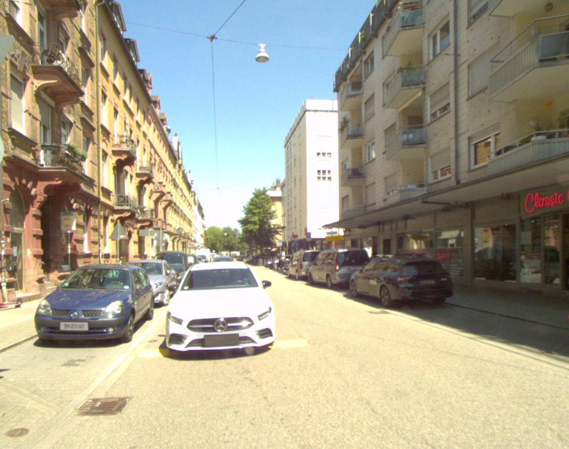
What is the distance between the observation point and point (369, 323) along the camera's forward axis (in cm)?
942

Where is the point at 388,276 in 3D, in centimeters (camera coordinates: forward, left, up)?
(1171, -309, -161)

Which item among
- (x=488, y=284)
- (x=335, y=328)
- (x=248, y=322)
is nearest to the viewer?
(x=248, y=322)

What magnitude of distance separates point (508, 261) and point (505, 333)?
7.16m

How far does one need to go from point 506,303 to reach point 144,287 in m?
10.3

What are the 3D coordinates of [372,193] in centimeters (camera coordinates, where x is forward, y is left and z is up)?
(2615, -567, 188)

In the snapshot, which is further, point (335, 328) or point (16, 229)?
point (16, 229)

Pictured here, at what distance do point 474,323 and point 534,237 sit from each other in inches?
219

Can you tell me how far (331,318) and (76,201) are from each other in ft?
40.5

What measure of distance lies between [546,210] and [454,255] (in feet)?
17.2

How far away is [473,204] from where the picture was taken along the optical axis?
628 inches

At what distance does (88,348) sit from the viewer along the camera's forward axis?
6054 mm

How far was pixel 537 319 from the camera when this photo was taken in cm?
918

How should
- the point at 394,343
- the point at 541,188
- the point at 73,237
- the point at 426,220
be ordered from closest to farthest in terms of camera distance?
the point at 394,343 → the point at 541,188 → the point at 73,237 → the point at 426,220

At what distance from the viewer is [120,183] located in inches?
927

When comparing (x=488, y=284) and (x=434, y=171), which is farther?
(x=434, y=171)

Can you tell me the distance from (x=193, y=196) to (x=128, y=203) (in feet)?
166

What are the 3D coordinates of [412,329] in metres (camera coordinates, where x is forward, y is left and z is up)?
(8.74, -2.86, -2.39)

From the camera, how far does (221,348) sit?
5.47 meters

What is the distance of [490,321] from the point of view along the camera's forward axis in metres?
9.41

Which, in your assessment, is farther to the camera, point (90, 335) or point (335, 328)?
point (335, 328)

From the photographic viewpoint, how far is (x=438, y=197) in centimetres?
1493

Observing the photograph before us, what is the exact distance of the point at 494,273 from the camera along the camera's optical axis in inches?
600
